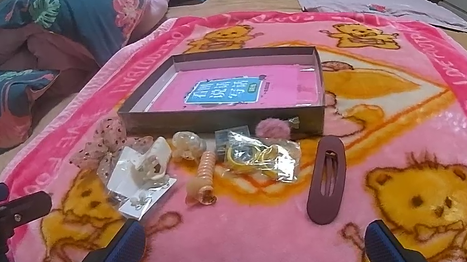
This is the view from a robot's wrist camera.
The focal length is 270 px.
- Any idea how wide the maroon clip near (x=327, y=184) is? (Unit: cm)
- Around 3.4 centimetres across.
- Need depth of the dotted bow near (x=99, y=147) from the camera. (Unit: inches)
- 11.9 inches from the camera.
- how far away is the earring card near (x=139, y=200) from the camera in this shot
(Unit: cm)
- About 25.7 centimetres from the camera.
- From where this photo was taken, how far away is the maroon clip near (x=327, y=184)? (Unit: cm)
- Approximately 25.5 centimetres.
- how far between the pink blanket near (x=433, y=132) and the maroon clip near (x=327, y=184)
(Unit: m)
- It's about 0.196 metres.
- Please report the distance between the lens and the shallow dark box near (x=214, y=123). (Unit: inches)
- The camera is 13.9 inches from the shallow dark box near (x=214, y=123).
